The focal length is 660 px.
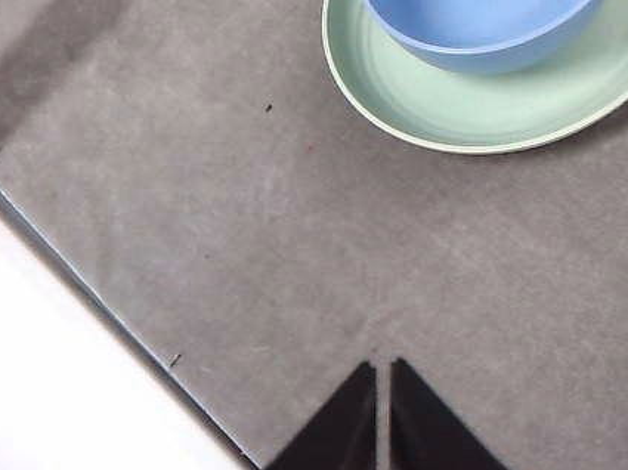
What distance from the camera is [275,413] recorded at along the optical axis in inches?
13.48

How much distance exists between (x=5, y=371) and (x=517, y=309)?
29.9cm

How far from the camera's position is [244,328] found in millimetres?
366

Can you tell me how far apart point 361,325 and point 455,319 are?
49mm

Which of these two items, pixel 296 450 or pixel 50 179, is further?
pixel 50 179

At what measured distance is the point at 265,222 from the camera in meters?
0.384

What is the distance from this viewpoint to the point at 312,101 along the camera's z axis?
1.313 ft

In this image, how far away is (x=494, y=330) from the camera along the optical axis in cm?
31.2

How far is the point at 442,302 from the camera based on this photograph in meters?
0.327

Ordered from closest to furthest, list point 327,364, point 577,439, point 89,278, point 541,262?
1. point 577,439
2. point 541,262
3. point 327,364
4. point 89,278

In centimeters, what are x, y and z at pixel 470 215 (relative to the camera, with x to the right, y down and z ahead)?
(8.1, -1.0, 33.7)

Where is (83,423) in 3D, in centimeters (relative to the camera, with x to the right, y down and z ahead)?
(-12.4, 10.3, 38.1)

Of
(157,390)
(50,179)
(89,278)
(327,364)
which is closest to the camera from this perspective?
(327,364)

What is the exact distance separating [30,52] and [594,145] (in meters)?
0.405

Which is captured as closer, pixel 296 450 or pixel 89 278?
pixel 296 450

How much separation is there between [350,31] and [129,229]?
0.587 ft

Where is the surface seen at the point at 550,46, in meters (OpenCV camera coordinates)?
(0.109, -0.087, 0.297)

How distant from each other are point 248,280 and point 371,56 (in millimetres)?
146

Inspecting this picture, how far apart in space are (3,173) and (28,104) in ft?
0.175

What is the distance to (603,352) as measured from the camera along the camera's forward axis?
28.9 cm

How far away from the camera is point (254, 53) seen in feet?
1.407

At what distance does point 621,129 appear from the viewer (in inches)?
12.61

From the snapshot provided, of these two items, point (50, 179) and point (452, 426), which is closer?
point (452, 426)
